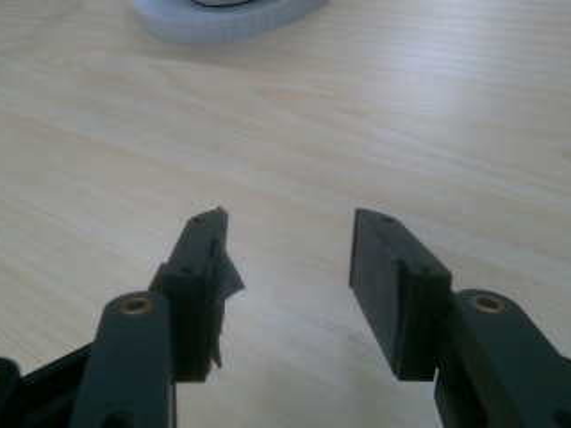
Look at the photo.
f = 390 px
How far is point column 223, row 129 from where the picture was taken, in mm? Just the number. 206
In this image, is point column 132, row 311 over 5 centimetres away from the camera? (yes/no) yes
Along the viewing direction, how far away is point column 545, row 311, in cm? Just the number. 13.5
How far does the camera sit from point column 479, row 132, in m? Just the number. 0.182
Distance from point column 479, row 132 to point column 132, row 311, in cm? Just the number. 17.2
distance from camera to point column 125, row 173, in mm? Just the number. 196
